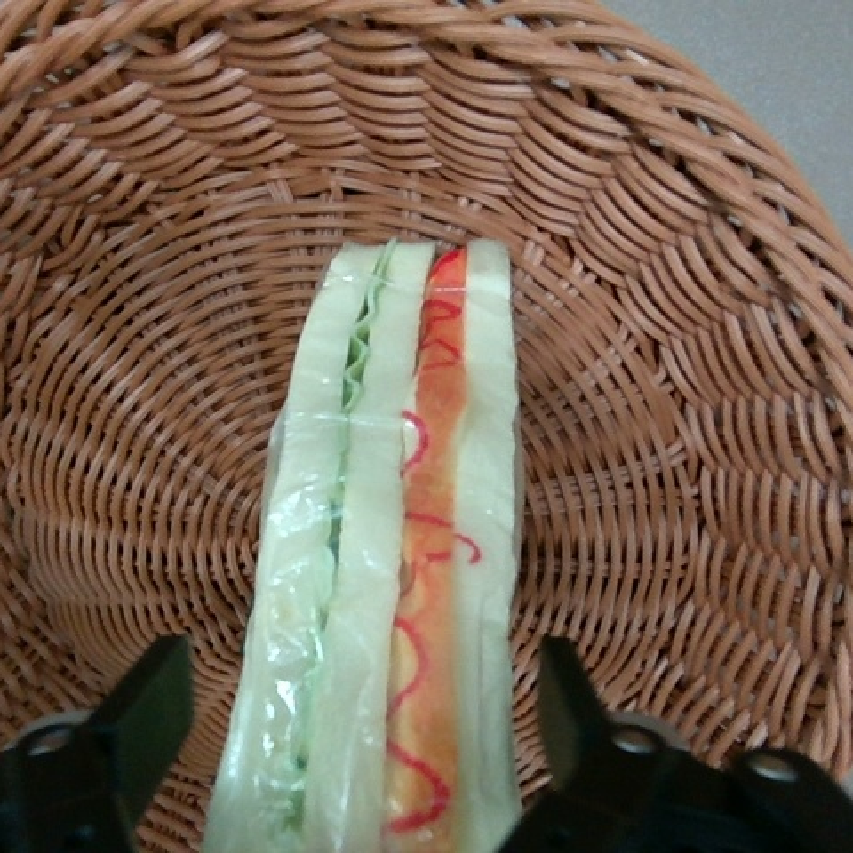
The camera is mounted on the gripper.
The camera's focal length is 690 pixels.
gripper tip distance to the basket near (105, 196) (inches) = 5
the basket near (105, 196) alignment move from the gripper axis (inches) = left by 3; up by 4
